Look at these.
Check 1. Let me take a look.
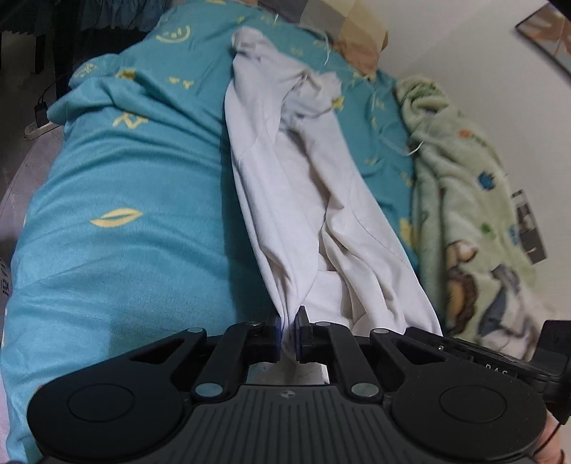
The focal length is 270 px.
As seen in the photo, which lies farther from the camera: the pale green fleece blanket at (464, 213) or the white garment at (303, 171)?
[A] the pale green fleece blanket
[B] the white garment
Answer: [A]
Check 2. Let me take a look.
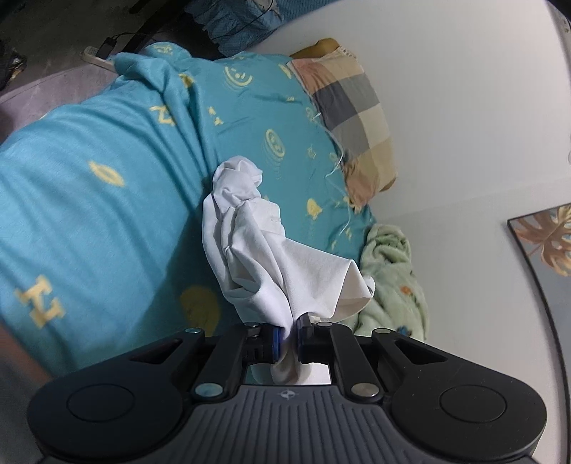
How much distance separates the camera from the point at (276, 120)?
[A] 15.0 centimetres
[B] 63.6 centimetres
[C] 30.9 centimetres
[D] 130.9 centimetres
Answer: [B]
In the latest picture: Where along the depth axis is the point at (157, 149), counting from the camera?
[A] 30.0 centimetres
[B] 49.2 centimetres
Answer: [A]
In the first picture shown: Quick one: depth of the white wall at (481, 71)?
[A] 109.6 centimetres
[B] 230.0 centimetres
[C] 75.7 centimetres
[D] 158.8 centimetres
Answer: [C]
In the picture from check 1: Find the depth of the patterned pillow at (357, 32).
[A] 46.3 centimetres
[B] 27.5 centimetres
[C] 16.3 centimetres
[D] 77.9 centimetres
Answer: [D]
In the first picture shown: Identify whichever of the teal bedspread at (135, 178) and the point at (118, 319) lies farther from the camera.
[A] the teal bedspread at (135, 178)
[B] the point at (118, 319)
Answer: [A]
